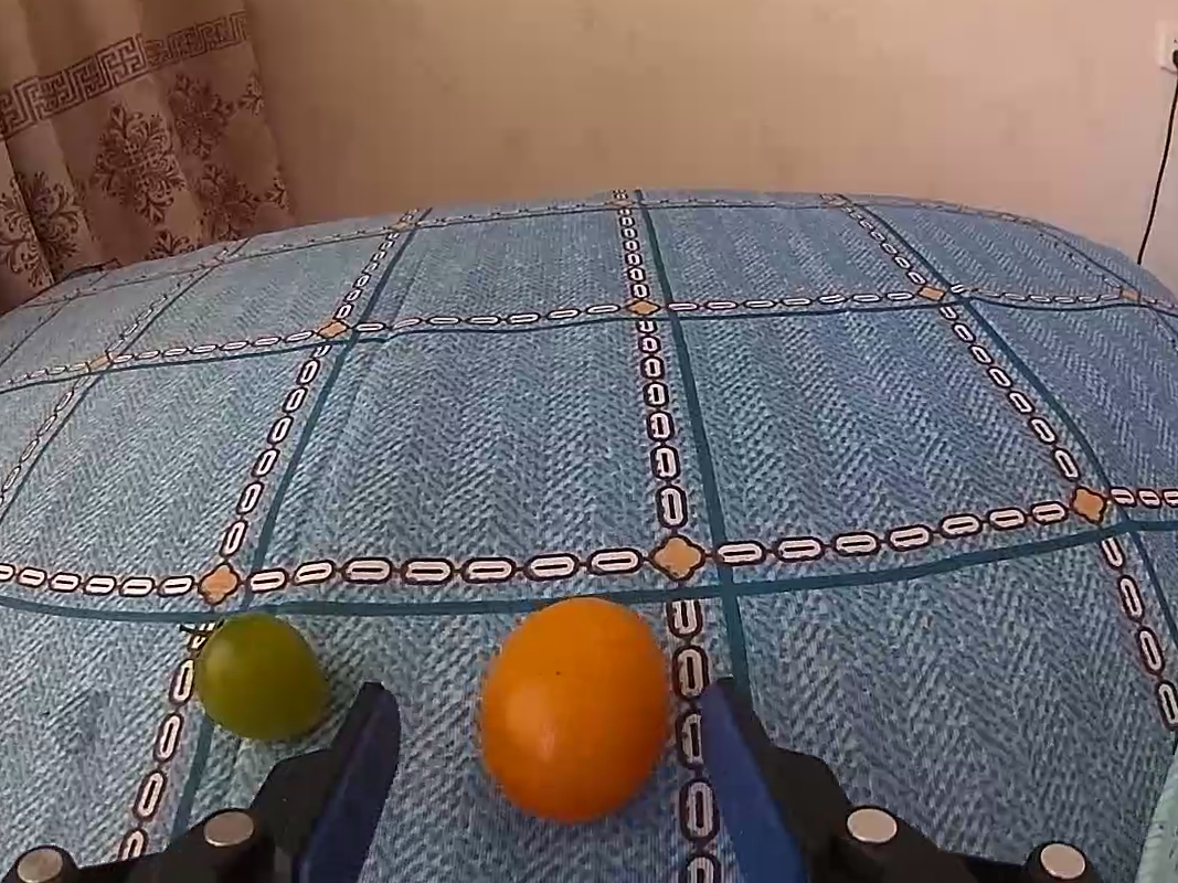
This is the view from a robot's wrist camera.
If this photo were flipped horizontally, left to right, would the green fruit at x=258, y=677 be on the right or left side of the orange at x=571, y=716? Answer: right
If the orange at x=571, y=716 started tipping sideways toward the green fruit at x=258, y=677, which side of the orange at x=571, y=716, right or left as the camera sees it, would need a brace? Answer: left
